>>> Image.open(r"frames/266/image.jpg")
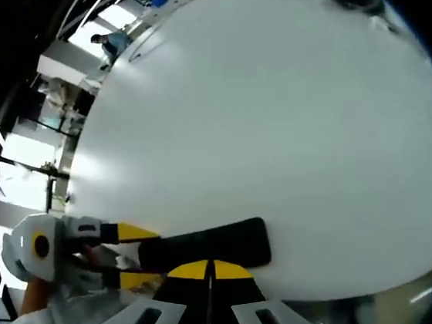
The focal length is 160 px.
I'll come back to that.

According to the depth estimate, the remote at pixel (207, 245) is 12.9 centimetres from the camera.
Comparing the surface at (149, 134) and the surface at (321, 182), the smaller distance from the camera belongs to the surface at (321, 182).
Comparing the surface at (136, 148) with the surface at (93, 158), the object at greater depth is the surface at (93, 158).
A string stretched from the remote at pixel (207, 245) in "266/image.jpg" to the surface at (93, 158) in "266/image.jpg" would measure 44.5 centimetres.
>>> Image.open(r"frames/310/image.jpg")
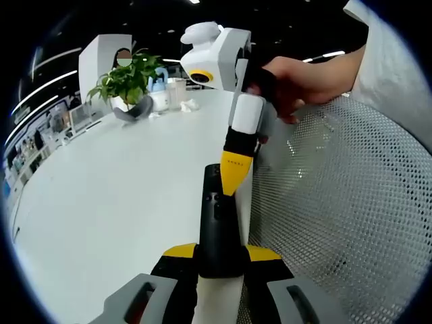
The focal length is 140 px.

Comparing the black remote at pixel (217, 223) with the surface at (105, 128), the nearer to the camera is the black remote at pixel (217, 223).
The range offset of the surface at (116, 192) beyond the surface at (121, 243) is 6.0 centimetres.
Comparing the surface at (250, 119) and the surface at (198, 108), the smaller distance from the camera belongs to the surface at (250, 119).
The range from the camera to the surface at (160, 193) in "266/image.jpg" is 19.1 centimetres.
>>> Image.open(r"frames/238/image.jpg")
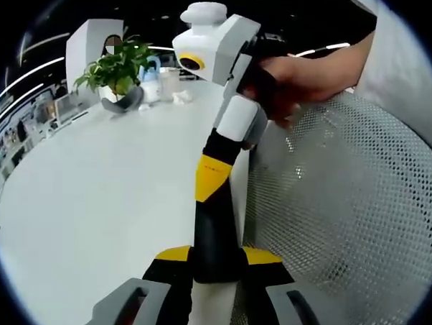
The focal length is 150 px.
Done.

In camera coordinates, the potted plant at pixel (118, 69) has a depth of 41.0 centimetres.
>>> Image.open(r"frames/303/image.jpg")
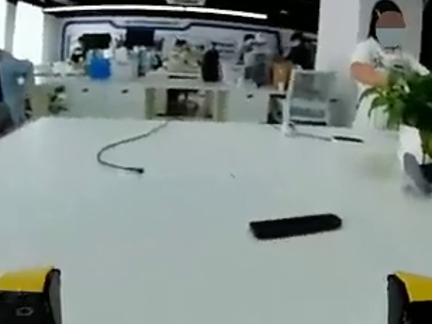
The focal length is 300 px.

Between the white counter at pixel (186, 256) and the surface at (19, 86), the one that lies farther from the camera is the surface at (19, 86).
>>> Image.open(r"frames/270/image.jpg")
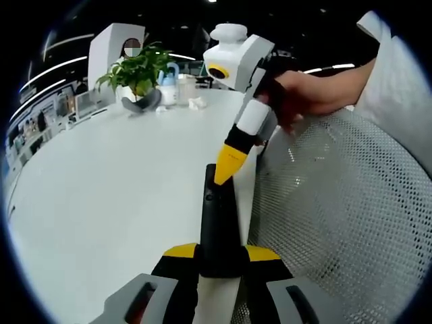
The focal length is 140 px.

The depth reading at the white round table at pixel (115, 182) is 17.4 centimetres.
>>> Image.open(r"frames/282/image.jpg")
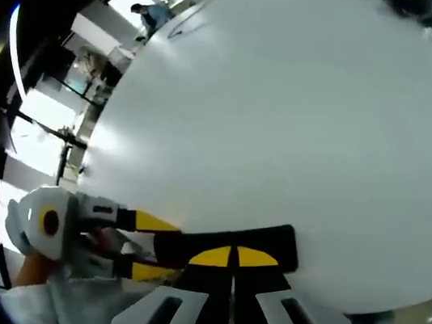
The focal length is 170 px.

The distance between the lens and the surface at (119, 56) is 250.4 centimetres.
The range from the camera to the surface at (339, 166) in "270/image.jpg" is 11.4 centimetres.
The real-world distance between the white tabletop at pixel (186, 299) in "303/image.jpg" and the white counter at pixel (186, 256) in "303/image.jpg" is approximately 7.8 centimetres.
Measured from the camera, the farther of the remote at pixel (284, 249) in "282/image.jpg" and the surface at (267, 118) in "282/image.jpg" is the surface at (267, 118) in "282/image.jpg".
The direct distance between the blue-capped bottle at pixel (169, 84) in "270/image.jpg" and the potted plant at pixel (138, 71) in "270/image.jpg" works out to 15.6 centimetres.
